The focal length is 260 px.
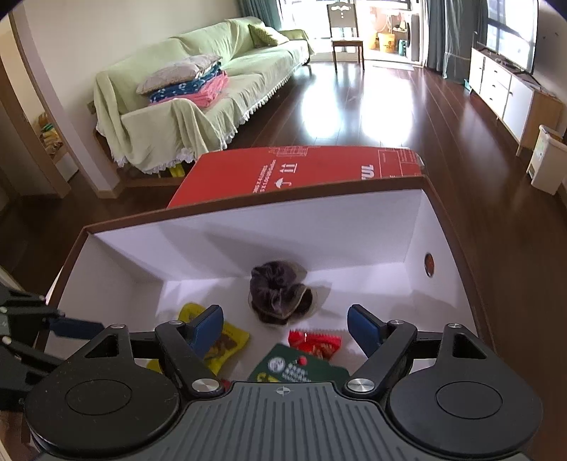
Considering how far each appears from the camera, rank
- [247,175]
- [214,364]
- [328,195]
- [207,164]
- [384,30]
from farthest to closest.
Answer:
1. [384,30]
2. [207,164]
3. [247,175]
4. [214,364]
5. [328,195]

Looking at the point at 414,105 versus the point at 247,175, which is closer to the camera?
the point at 247,175

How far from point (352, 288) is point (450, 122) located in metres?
2.193

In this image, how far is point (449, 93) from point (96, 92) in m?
3.117

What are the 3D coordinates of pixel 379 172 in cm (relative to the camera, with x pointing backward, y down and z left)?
(-35.8, -10.6, -14.2)

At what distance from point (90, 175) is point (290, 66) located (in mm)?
2120

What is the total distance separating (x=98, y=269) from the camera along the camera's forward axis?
24.5 cm

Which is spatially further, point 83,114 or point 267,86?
point 267,86

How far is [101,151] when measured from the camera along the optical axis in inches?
57.14

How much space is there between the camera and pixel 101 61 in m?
1.172

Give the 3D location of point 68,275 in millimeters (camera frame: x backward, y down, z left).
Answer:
(-201, 29, 213)

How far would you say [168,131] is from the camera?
1195 millimetres

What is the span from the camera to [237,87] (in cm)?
152.4

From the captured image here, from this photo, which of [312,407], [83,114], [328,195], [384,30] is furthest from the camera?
[384,30]

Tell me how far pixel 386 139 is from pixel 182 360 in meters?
1.843

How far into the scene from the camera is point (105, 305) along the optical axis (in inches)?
9.80

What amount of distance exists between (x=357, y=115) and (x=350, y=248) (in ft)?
6.515

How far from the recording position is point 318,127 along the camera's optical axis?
5.884 feet

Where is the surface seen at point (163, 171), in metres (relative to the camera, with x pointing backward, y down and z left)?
(-1.614, -0.503, 0.798)

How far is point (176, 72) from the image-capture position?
3.909 ft

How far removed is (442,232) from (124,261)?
31.7cm

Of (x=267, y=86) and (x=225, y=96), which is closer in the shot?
(x=225, y=96)

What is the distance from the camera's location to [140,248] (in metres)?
0.251
